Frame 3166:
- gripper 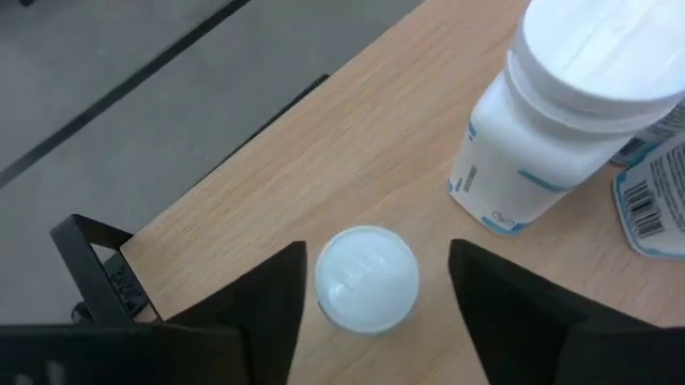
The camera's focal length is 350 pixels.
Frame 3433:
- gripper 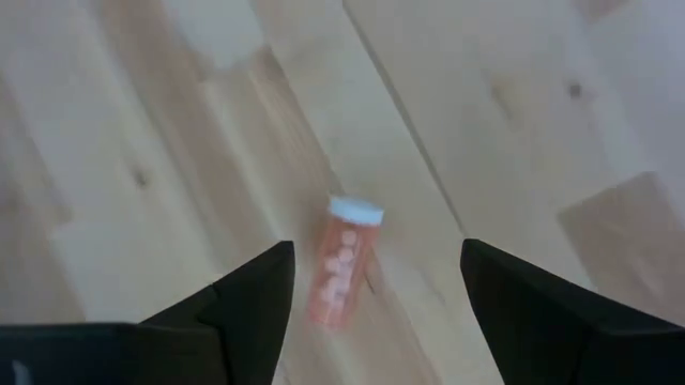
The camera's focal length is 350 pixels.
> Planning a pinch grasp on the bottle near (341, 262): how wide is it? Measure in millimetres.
The real-world width of the bottle near (341, 262) is close to 28 mm.
